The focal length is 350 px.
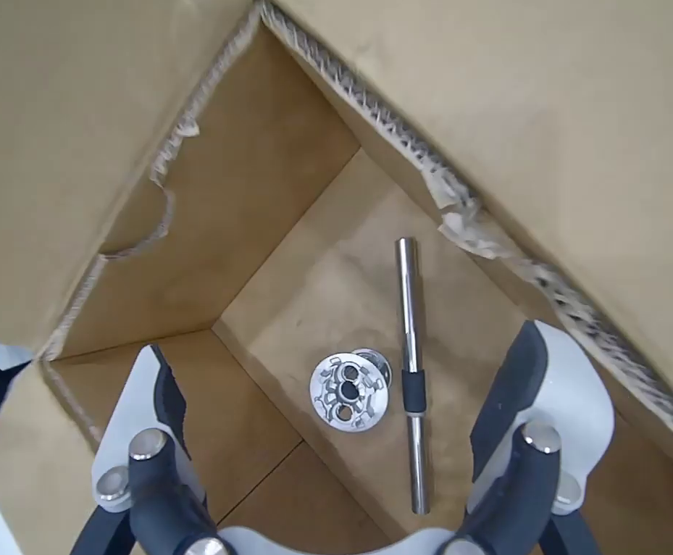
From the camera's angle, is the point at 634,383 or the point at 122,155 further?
the point at 122,155

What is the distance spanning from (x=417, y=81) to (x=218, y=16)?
0.090 m

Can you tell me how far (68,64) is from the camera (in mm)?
140

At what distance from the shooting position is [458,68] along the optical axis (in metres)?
0.116

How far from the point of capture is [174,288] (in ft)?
0.820

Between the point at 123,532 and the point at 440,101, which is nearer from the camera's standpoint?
the point at 123,532

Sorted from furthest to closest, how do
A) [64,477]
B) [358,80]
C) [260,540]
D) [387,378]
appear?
[387,378] > [64,477] > [358,80] > [260,540]

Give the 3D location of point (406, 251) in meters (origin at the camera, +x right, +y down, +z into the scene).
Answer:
(0.051, -0.017, 0.269)

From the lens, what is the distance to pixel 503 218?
0.384 feet

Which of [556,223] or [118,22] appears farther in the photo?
[118,22]

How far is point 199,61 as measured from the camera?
15.7cm

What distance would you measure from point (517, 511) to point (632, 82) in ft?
0.390

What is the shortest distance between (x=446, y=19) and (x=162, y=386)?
0.471ft

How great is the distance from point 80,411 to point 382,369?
190mm

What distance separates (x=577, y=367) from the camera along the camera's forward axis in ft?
0.256

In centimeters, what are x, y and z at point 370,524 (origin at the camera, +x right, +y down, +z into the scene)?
(2.8, 22.0, 28.7)

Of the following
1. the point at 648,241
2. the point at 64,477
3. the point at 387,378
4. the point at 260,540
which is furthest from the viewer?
the point at 387,378

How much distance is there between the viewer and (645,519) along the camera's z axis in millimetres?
155

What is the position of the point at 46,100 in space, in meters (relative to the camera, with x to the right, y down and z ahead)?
(-0.118, -0.071, 0.144)

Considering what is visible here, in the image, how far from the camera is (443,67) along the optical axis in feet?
0.387

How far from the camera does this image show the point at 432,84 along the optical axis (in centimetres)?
12.0

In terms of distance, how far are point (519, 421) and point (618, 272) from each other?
0.206ft

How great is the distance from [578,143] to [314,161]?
181mm
